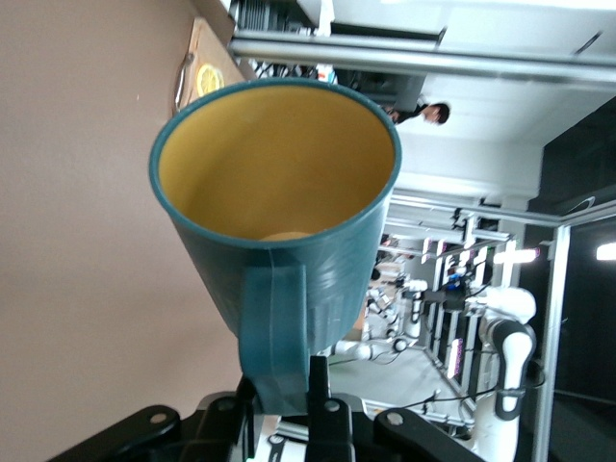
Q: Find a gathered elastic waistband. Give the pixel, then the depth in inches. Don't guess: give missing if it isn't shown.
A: missing
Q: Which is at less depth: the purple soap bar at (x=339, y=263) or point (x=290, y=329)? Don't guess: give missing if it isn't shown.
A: missing
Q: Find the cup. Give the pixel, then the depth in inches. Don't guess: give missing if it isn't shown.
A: (x=280, y=221), 7.8 inches
